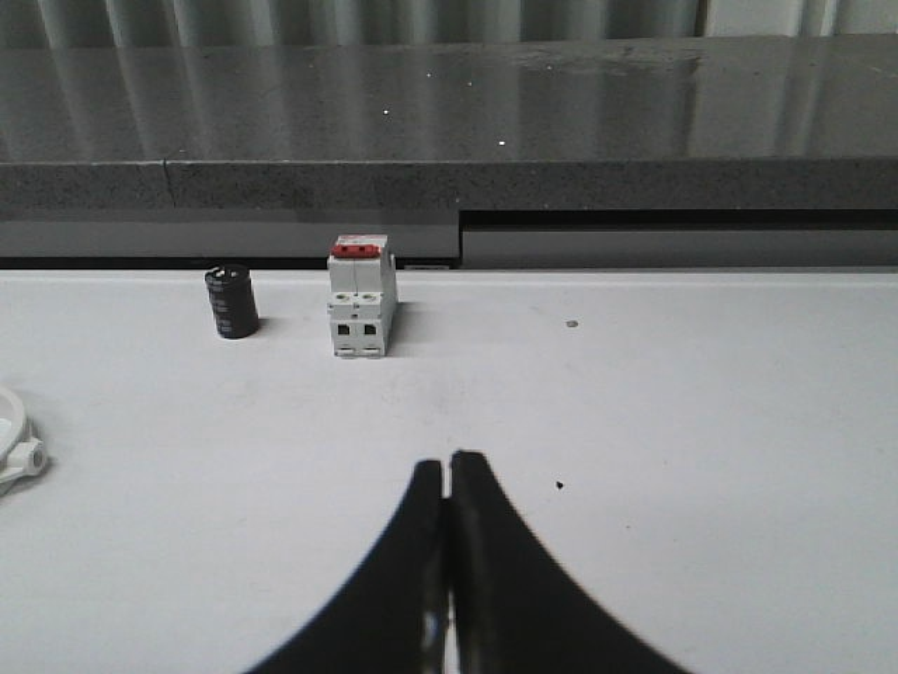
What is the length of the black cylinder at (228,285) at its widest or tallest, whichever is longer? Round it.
around 5 cm
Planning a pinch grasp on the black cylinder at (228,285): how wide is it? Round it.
around 3 cm
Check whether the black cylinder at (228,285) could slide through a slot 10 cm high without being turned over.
yes
